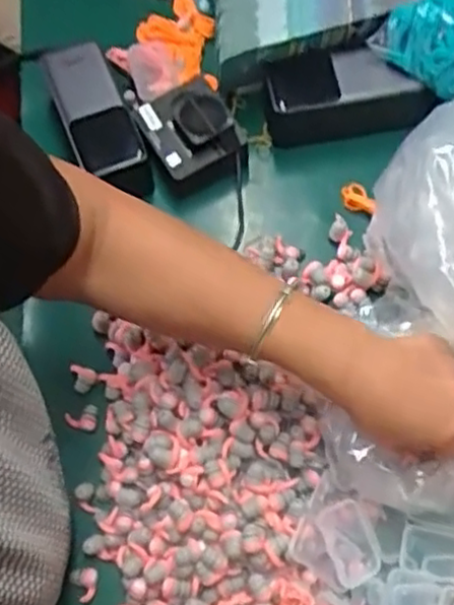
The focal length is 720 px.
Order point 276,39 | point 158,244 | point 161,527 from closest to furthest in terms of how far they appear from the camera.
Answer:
point 158,244 < point 161,527 < point 276,39

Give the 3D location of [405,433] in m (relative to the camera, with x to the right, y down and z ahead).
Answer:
(0.116, 0.085, 0.457)

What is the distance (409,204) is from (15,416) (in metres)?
0.290

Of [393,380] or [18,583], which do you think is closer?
[18,583]

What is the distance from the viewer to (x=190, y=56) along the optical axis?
0.697 m

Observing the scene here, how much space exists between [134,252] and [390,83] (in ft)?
0.996

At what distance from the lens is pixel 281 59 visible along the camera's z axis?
64.4 centimetres

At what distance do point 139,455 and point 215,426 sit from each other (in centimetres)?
6.2

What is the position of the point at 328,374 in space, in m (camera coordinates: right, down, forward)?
(0.063, 0.045, 0.445)

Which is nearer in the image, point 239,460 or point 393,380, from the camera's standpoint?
point 393,380

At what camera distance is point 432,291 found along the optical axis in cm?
46.8

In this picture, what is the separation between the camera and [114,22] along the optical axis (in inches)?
29.54

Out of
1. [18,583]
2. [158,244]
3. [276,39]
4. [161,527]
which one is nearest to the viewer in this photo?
[18,583]

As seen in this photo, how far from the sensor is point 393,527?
1.692ft

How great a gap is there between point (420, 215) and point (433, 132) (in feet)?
0.212

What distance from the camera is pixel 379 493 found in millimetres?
483

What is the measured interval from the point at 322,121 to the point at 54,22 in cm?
31.6

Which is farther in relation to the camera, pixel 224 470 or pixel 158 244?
pixel 224 470

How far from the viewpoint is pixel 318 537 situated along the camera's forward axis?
0.484 m

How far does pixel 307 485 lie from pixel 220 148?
0.941 feet

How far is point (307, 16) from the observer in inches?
24.21

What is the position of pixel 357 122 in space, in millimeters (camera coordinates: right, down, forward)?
(112, -153, 639)

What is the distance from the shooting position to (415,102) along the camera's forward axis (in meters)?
0.612
